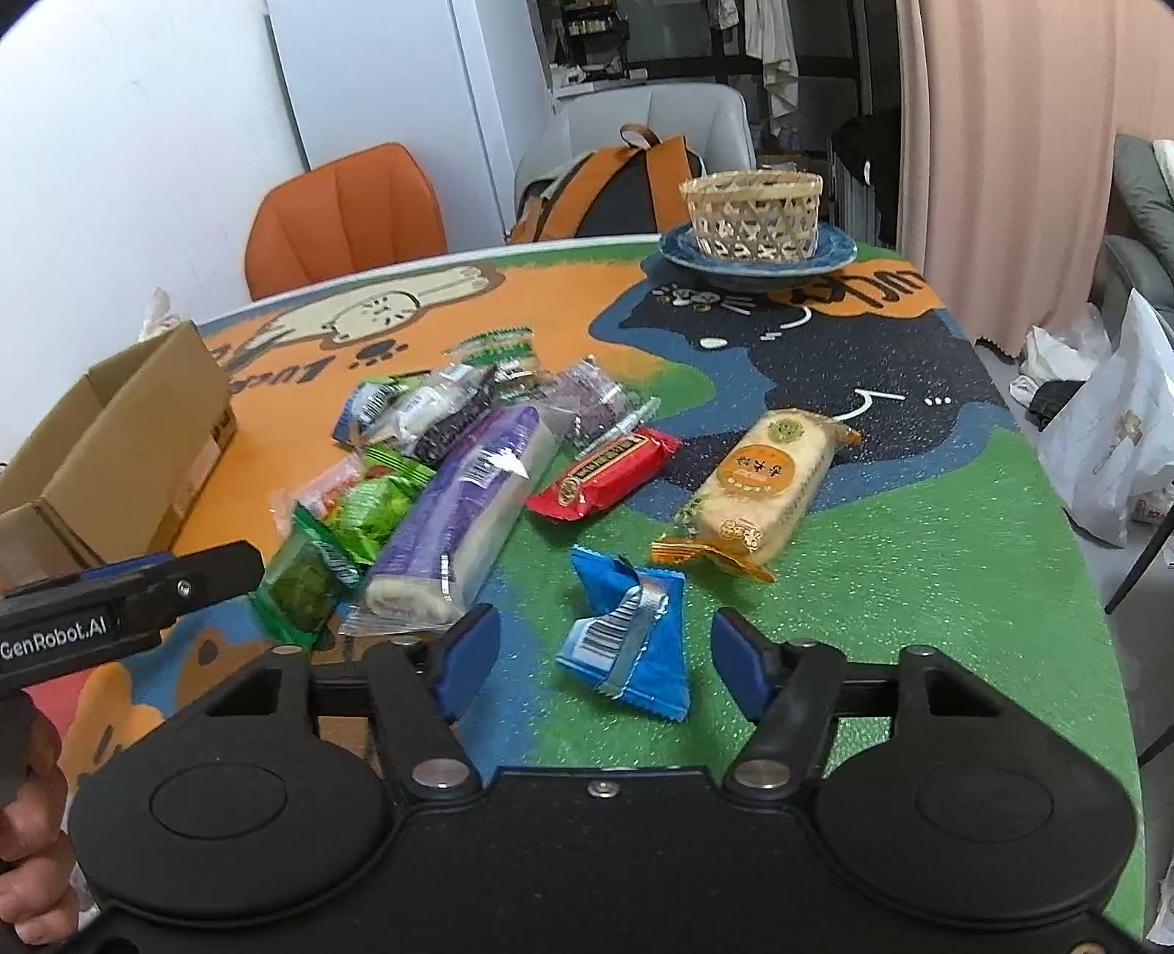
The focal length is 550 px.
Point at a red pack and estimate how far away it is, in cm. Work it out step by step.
Pixel: (593, 485)
Opposite edges: (590, 455), (621, 499)
Size in pixels = sqrt((621 - 590)^2 + (499 - 455)^2) = 54 px
True size ≈ 2.3 cm
Distance from the camera = focal length * true size / size in pixels = 550 * 2.3 / 54 = 23.4 cm
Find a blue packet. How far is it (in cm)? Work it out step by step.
Pixel: (625, 650)
Opposite edges: (612, 698), (646, 569)
Size in pixels = sqrt((646 - 612)^2 + (698 - 569)^2) = 133 px
True size ≈ 4.2 cm
Distance from the camera = focal length * true size / size in pixels = 550 * 4.2 / 133 = 17.4 cm
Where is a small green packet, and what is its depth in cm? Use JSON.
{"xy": [312, 571], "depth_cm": 20.4}
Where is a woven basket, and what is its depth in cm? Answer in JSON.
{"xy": [764, 213], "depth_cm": 33.6}
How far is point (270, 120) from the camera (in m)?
0.905
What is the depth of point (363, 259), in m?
1.062
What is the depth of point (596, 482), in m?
0.229
